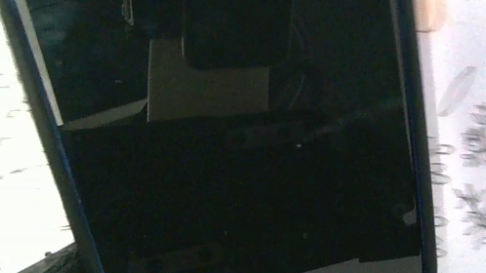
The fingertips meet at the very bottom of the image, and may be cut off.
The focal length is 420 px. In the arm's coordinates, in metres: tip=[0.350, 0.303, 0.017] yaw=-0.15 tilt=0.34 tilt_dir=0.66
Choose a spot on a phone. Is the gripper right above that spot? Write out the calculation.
Phone: at (216, 54)
Spot straight below the gripper: (303, 250)
Offset right in the picture ~ -0.018 m
Offset up in the picture ~ 0.047 m
Picture right, in the arm's axes = (cos(yaw), sin(yaw)) = (cos(-0.15), sin(-0.15)) = (0.989, -0.149)
Picture up, in the arm's axes = (-sin(yaw), cos(yaw)) = (0.149, 0.989)
Move = offset right * picture right + offset up * picture up = -0.018 * (0.989, -0.149) + 0.047 * (0.149, 0.989) = (-0.011, 0.049) m
Target = tip + move = (0.350, 0.303) + (-0.011, 0.049) = (0.339, 0.352) m
Distance to move = sqrt((-0.011)**2 + 0.049**2) = 0.050 m
Lined up (within 0.02 m)? 0.050 >= 0.02, so no
